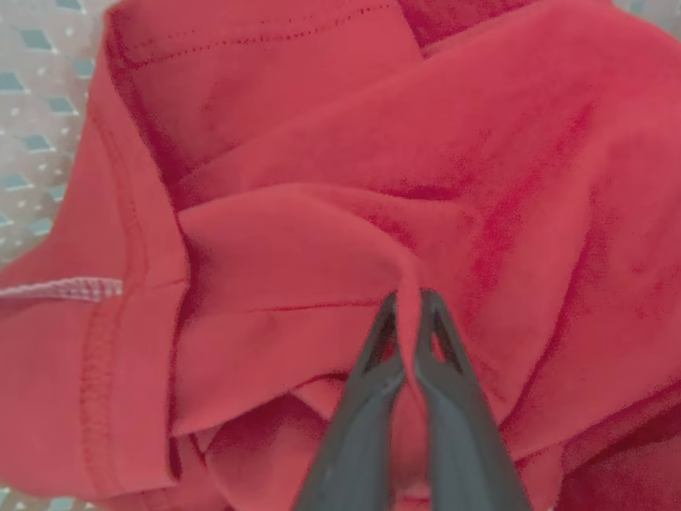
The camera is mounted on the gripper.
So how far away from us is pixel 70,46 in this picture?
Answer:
0.137 meters
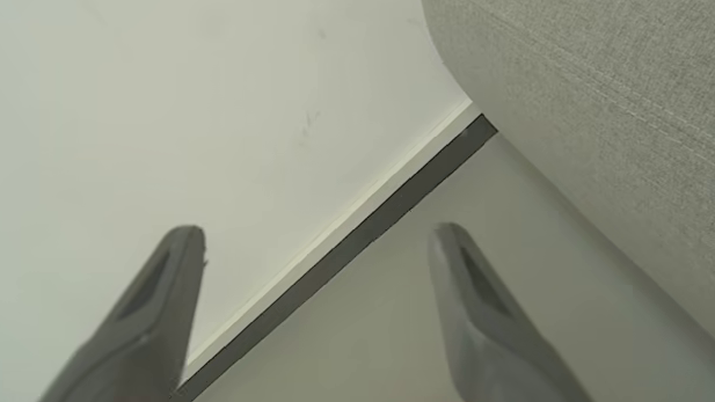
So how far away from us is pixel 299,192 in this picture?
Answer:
0.746 meters
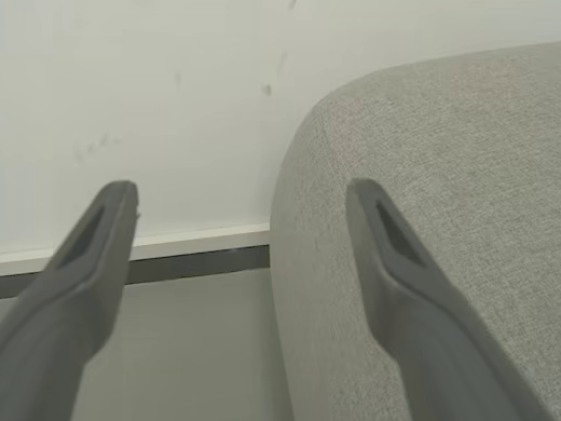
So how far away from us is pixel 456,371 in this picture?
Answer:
0.069 meters
